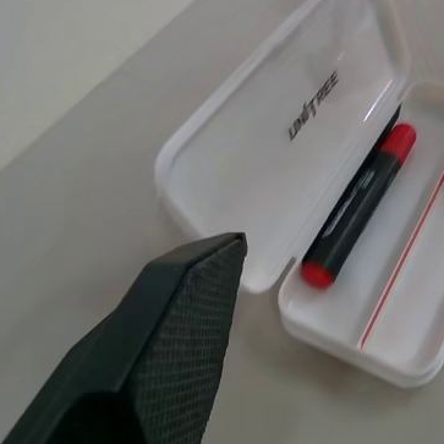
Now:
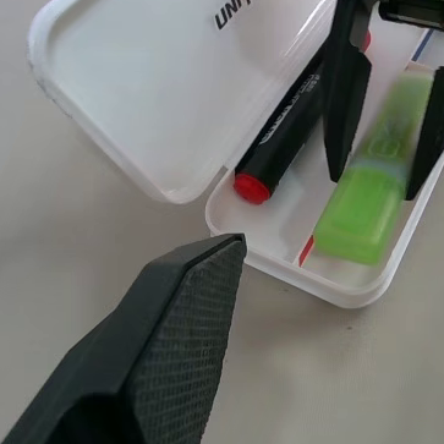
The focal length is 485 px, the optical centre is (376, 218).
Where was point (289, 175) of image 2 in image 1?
[349, 264]
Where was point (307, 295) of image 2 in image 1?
[368, 375]
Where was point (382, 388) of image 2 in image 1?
out of view
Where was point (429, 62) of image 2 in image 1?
out of view
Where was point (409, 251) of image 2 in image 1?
out of view
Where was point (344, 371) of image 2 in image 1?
out of view
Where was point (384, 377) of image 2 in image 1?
out of view
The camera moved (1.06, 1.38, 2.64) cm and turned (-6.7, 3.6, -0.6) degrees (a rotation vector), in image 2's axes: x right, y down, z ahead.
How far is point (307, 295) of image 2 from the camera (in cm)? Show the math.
Match in image 1: (368, 375)
Lens distortion: small
Corrected for the turn = (368, 375) rotated by (6.7, -3.6, 0.6) degrees = (337, 314)
Shift in x = 337 - 307 = 30 px
Pixels from centre = 337 - 376 = -39 px
Depth = (focal length * move right - pixels from centre * move ahead) / shift = (485 * 1.06 - (-39) * 2.64) / 30 = (514.1 - (-102.96)) / 30 = 617.06 / 30 = 20.6 cm
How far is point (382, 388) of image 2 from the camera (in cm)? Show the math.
Match in image 1: out of view, so can't triangulate
Depth by eye ~ 18.8 cm
